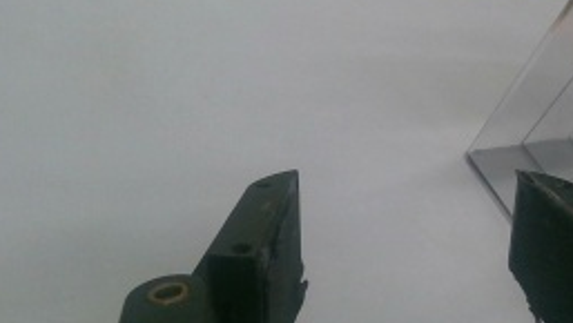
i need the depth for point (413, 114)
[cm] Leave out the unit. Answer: 25
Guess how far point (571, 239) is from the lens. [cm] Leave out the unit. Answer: 7
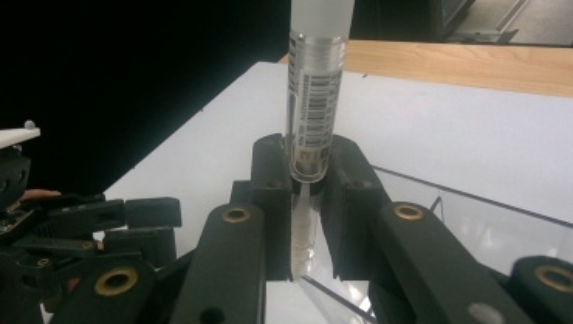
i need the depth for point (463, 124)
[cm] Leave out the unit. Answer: 29
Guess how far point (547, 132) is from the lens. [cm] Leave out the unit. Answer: 26
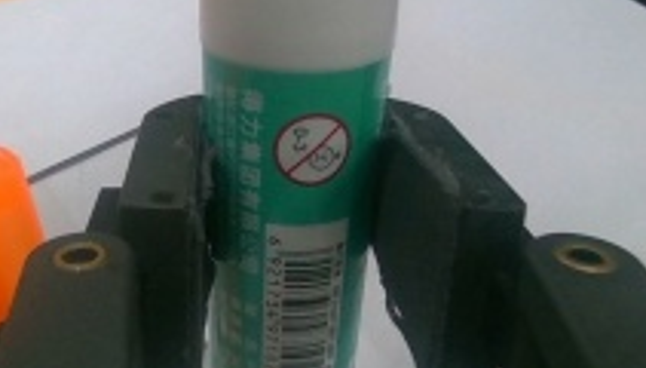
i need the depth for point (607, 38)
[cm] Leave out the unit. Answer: 38
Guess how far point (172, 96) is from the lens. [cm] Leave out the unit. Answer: 27
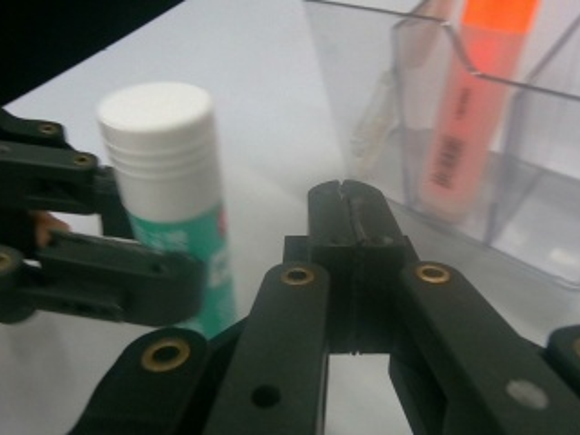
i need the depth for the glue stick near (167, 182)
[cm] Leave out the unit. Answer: 10
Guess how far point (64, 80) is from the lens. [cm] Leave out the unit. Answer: 40
